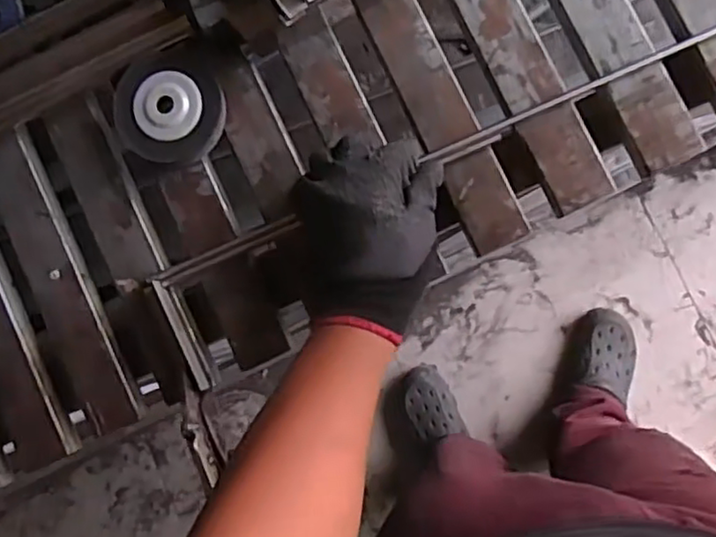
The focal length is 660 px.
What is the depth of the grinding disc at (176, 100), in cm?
57.0
